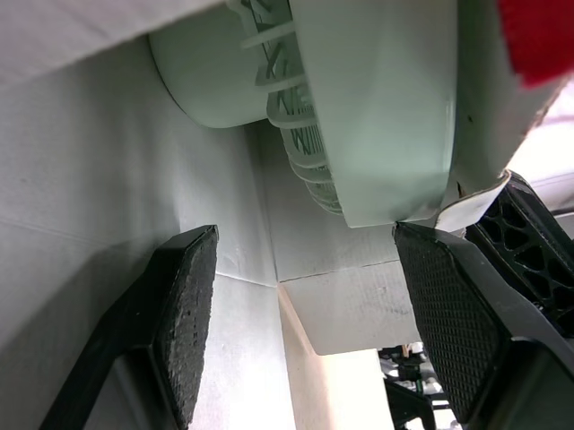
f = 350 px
**Question:** Estimate the real-world distance between the spot at pixel [102, 247] and the spot at pixel [145, 235].
**Answer:** ~1.4 cm

**Question:** depth of the fan located at [359, 117]
**Answer:** ~6.8 cm

**Question:** Depth reading at the spot at pixel [465, 368]?
**Answer:** ~6.6 cm

**Question:** Judge whether the spot at pixel [329, 290] lies more than 9 cm away from the camera. (yes/no)
**Answer:** yes

**Question:** How much distance lies between the spot at pixel [329, 290] and the fan located at [359, 117], point to point?
**Answer:** ~14.6 cm

